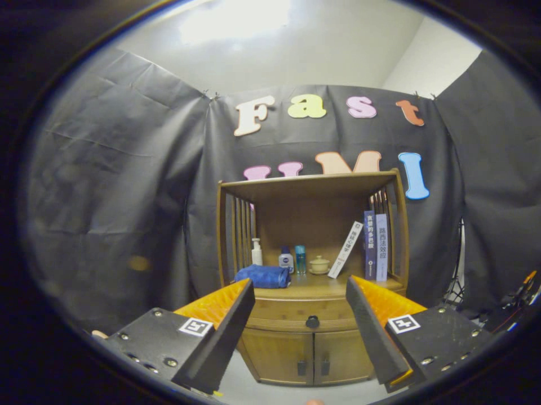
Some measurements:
Q1. Estimate the depth separation of the small lidded cup located at (319, 264) relative to the dark round knob located at (312, 322). Round it.
A1. 28 cm.

Q2. For the spot at (284, 242) and the spot at (213, 115), which is farther from the camera?
A2. The spot at (213, 115).

Q3. The spot at (305, 154) vs the white pump bottle located at (257, 252): is the first one farther from the camera?
A3. Yes.

Q4. What's the distance from my viewpoint to the countertop located at (326, 286)? Round it.
A4. 50 cm.

Q5. Would you say the folded blue cloth located at (264, 276) is behind the spot at (322, 114), depth-wise, from the camera's view?
A5. No.

Q6. What's the distance from my viewpoint to the spot at (163, 192)? Round it.
A6. 77 cm.

Q7. Depth to the spot at (217, 162), please. Round it.
A7. 103 cm.

Q8. Depth of the spot at (396, 138) from the viewer? Round it.
A8. 85 cm.

